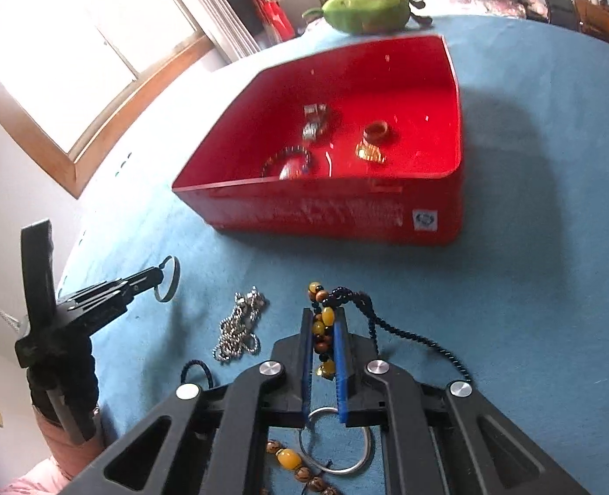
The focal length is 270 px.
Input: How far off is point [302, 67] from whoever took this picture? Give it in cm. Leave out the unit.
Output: 30.0
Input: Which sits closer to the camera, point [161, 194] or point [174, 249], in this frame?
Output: point [174, 249]
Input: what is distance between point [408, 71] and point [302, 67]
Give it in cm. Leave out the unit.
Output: 13.8
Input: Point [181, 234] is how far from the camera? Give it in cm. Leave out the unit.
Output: 31.1
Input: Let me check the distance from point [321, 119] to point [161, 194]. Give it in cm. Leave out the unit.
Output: 28.8
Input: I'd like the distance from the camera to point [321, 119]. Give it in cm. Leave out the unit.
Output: 28.2
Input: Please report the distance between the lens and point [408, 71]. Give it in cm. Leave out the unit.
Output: 25.4
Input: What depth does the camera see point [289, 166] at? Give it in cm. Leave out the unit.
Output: 27.6
